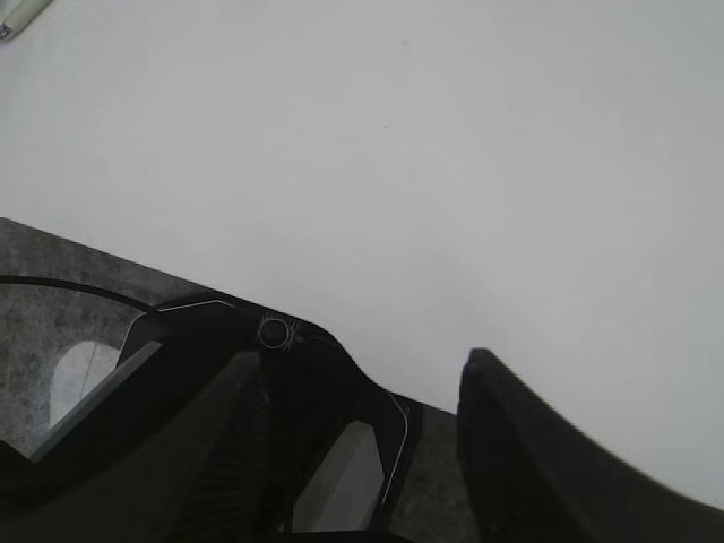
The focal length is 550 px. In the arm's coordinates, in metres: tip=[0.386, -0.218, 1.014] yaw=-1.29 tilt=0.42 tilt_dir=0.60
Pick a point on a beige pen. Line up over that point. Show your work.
Beige pen: pixel (11, 25)
Where the gripper would land: (402, 279)
Error right in the image: about -0.273 m
Error up in the image: about 0.176 m
Image right, in the arm's axes = (cos(yaw), sin(yaw)) = (cos(-1.29), sin(-1.29)) = (0.277, -0.961)
Image up, in the arm's axes = (-sin(yaw), cos(yaw)) = (0.961, 0.277)
Move = error right * image right + error up * image up = -0.273 * (0.277, -0.961) + 0.176 * (0.961, 0.277) = (0.094, 0.311) m
Goal = tip + move = (0.386, -0.218) + (0.094, 0.311) = (0.480, 0.093) m
Length of the move = sqrt(0.094^2 + 0.311^2) = 0.325 m
Lined up before the move (within 0.02 m)? 0.325 >= 0.02, so no
